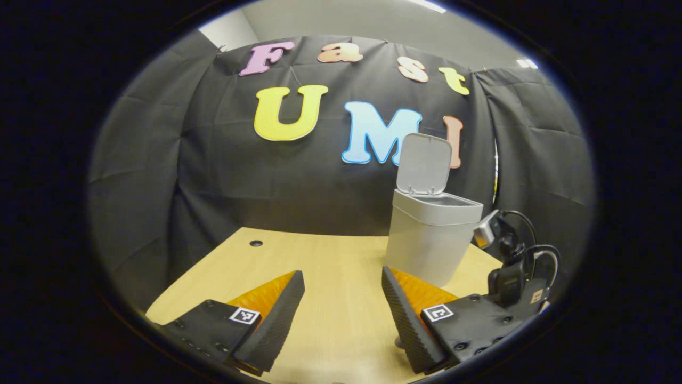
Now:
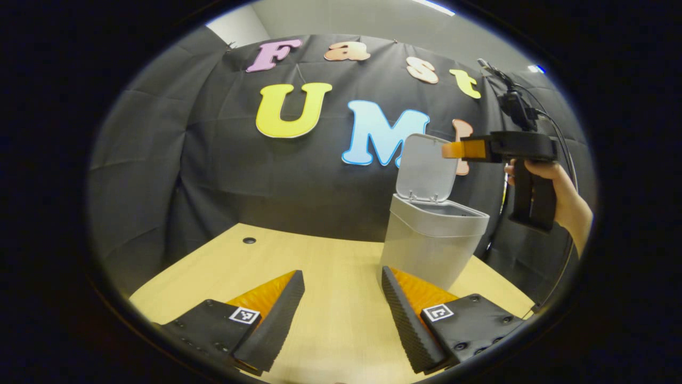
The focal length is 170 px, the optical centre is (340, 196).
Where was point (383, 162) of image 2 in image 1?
[381, 160]
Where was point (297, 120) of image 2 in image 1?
[295, 122]
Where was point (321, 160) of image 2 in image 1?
[321, 161]
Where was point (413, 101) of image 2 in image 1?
[406, 100]
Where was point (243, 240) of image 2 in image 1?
[249, 243]
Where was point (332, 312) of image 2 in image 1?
[349, 304]
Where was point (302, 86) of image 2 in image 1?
[299, 89]
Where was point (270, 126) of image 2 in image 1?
[269, 129]
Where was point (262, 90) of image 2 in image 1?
[258, 94]
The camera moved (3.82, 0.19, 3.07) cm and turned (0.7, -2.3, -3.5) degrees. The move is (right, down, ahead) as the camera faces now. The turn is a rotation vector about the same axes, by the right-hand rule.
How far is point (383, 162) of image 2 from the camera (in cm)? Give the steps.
In image 1: (381, 160)
Lens distortion: small
Corrected for the turn = (381, 160) rotated by (-0.7, 2.3, 3.5) degrees = (390, 165)
Disparity in x = 390 - 383 = 7 px, too small to triangulate
Depth ~ 71.9 cm
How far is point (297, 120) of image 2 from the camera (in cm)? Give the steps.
In image 1: (295, 122)
Lens distortion: too large to triangulate
Depth ~ 67.7 cm
